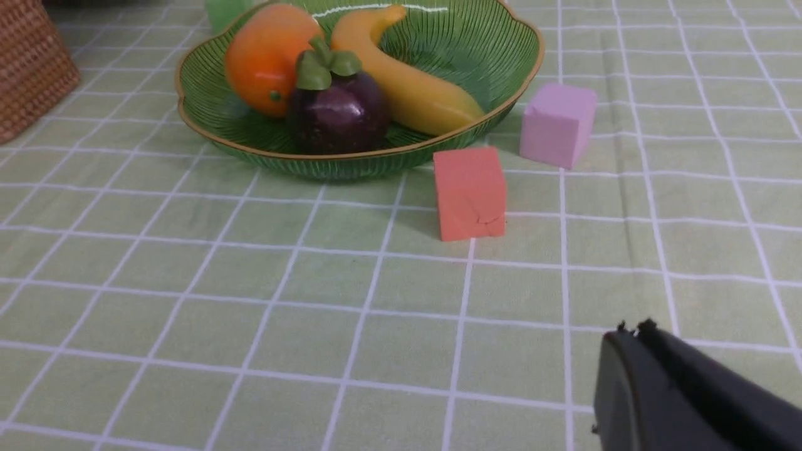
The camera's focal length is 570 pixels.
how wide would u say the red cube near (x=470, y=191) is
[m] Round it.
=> 0.04 m.
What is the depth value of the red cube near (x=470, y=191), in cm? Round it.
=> 29 cm.
